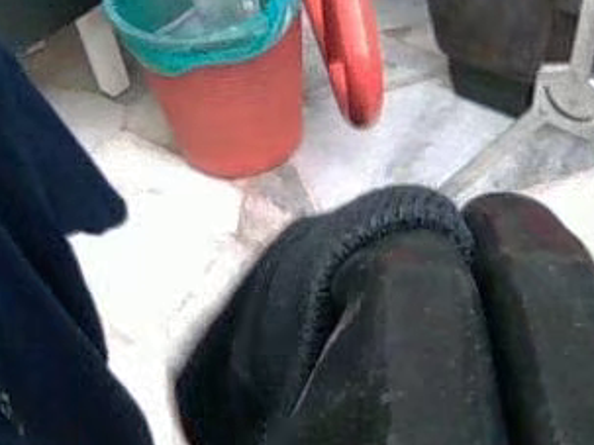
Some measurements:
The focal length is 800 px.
Question: Of pixel (187, 189) and pixel (565, 253), which is a longer way from the camera? Tell me briefly.
Answer: From the camera's viewpoint, the farther of pixel (187, 189) and pixel (565, 253) is pixel (187, 189).

Question: Checking: how far is pixel (279, 112) from my camera right now? Report lengths in inches. Tell me briefly.
Answer: From where the picture was taken, pixel (279, 112) is about 42.6 in away.

Question: Please tell me the depth of pixel (218, 198) as seen from the camera. Report lengths in inches. Tell me briefly.
Answer: Pixel (218, 198) has a depth from the camera of 45.1 in.

Question: What distance separates pixel (87, 198) from the camera? Report lengths in inches. Tell me briefly.
Answer: The estimated depth of pixel (87, 198) from the camera is 17.0 in.

Question: How far into the scene is pixel (487, 89), counting from the camera? Report lengths in inches. Tell me briefly.
Answer: The depth of pixel (487, 89) is 43.0 in.

Question: How far back from the lens is pixel (510, 4)? Report lengths in inches. Tell me briefly.
Answer: The range from the camera to pixel (510, 4) is 38.1 in.

Question: Measure pixel (218, 198) to pixel (187, 189), straight line. Report lengths in inches. Tell me briefly.
Answer: From pixel (218, 198) to pixel (187, 189) it is 2.1 in.

